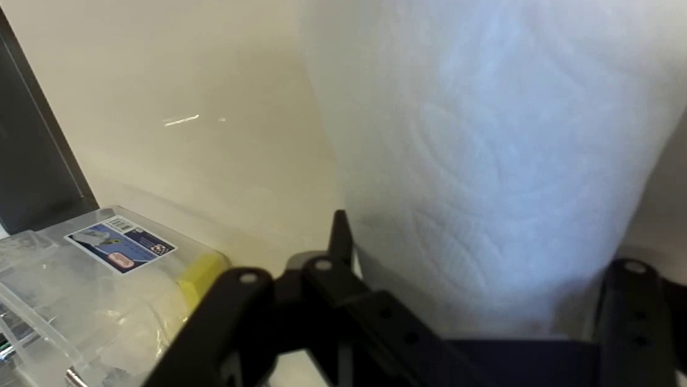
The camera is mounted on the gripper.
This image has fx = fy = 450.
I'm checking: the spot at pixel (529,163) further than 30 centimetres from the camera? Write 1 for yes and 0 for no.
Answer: 0
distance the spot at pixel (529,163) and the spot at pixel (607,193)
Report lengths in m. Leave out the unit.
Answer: 0.025
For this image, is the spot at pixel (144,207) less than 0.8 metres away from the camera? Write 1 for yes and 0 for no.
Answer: 1
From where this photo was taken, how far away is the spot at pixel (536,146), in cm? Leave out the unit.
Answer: 11.9
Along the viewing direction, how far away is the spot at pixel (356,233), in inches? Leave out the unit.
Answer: 5.9
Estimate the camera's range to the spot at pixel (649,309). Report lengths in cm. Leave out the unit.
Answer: 9.3
